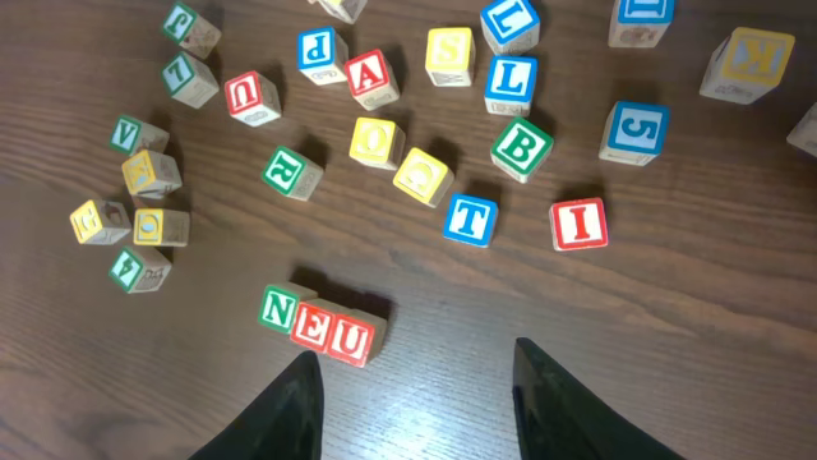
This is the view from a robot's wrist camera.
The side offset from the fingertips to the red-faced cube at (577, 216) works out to 106mm right.
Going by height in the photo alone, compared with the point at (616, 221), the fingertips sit lower.
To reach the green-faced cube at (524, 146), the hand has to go right.
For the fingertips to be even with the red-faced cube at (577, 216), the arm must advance 164mm.
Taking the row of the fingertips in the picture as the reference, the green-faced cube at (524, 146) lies above it.
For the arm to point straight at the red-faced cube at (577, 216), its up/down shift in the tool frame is 28mm down.
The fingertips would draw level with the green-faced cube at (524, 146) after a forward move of 193mm.
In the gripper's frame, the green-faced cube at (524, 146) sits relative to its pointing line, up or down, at 8mm up.
